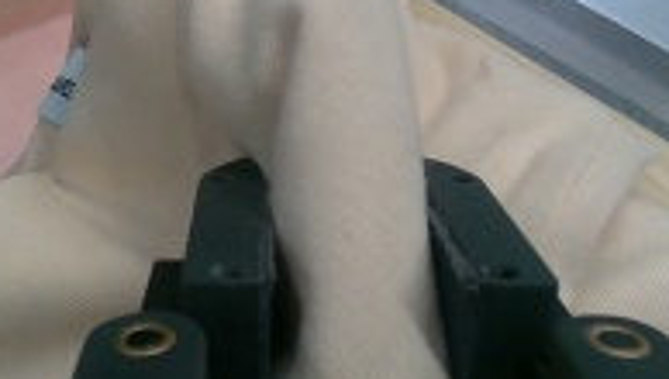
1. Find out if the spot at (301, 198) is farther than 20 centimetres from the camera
No.
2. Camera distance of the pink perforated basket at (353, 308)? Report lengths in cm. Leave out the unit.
No pink perforated basket in this image.
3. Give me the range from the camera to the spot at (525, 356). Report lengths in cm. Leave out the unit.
7.6
